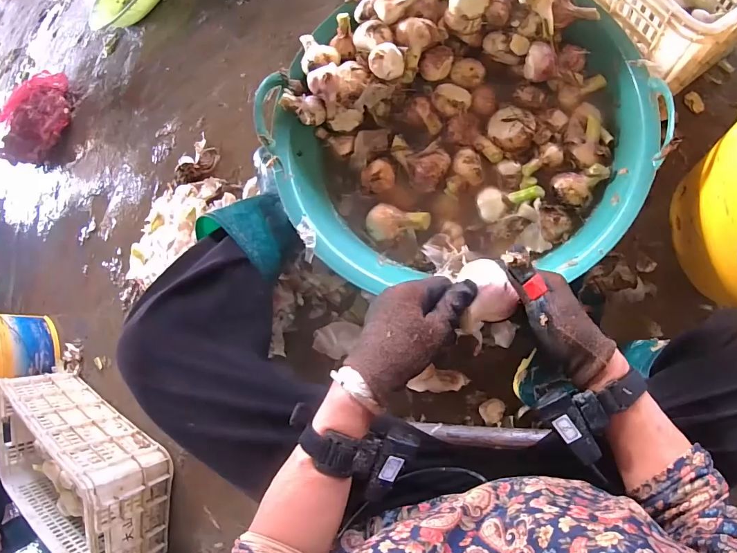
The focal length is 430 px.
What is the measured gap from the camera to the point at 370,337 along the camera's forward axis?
0.343 meters

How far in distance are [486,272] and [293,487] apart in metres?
0.249

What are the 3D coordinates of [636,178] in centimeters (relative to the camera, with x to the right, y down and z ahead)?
(33.6, -13.5, 46.2)

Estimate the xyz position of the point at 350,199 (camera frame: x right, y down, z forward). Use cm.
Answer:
(-3.0, -11.9, 65.7)

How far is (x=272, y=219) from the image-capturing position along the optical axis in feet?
2.140

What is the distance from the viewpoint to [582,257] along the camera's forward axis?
0.475 meters

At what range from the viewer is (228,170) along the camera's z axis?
2.859ft

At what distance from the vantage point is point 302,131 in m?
0.640

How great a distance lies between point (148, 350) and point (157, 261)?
0.395 m

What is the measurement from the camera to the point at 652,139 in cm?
44.6

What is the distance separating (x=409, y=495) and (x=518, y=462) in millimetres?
113

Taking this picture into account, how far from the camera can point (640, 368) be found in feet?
1.305

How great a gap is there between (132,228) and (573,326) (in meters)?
1.040

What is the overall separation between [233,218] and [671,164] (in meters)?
0.711

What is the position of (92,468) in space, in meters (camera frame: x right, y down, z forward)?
(-0.624, 0.386, 0.719)

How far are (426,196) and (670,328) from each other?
0.461 m

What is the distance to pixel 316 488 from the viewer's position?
31.4 cm

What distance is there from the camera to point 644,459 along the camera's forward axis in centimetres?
28.0
